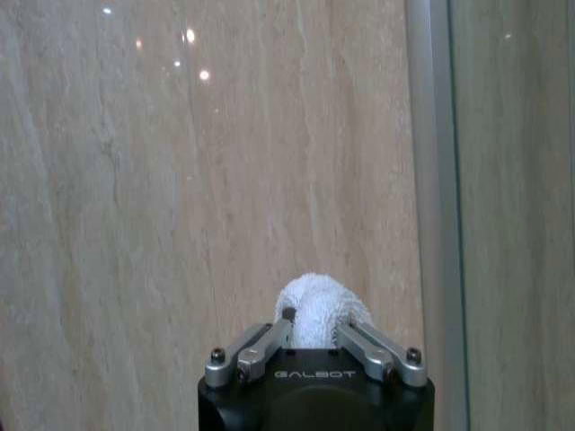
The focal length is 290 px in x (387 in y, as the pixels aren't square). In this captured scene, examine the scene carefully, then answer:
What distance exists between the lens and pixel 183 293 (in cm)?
33.0

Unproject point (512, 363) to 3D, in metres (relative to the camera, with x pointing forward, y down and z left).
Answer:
(0.398, 0.144, -0.300)

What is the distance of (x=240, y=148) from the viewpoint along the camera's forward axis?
0.33 m

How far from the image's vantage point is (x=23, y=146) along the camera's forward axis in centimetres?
29.9

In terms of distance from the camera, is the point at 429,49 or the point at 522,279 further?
the point at 522,279

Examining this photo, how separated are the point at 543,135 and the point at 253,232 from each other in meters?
0.38

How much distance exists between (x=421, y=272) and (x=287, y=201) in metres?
0.18

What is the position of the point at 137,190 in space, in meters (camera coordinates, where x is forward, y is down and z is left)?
(0.316, -0.025, 0.165)

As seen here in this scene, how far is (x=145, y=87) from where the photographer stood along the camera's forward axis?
31.1 cm

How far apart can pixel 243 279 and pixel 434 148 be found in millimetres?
241

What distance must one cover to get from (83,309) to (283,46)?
0.31m

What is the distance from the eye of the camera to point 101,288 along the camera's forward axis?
0.32 m

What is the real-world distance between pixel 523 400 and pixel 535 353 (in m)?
0.05

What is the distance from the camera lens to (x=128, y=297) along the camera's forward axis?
1.057 ft

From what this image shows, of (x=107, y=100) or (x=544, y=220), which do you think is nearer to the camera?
(x=107, y=100)

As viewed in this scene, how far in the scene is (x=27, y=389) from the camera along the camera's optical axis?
314mm

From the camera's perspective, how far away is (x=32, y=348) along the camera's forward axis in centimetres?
31.2

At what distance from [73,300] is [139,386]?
100 millimetres

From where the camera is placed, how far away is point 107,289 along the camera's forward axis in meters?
0.32

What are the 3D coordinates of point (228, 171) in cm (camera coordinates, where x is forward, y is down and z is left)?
(32.7, -4.2, 6.9)

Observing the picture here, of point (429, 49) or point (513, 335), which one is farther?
point (513, 335)
